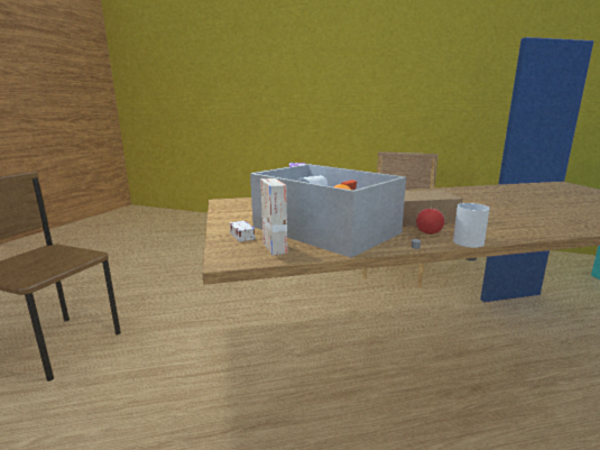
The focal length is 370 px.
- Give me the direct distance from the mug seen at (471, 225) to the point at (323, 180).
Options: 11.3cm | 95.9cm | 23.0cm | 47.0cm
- 47.0cm
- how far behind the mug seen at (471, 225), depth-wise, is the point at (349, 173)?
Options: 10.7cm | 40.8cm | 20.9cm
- 20.9cm
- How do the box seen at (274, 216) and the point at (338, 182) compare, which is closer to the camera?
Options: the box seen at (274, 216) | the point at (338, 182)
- the box seen at (274, 216)
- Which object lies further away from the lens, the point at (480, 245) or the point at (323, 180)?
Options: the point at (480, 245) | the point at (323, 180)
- the point at (323, 180)
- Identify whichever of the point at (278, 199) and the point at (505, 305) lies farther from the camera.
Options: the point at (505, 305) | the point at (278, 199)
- the point at (505, 305)
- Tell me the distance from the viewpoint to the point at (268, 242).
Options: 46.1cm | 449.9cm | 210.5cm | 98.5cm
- 98.5cm
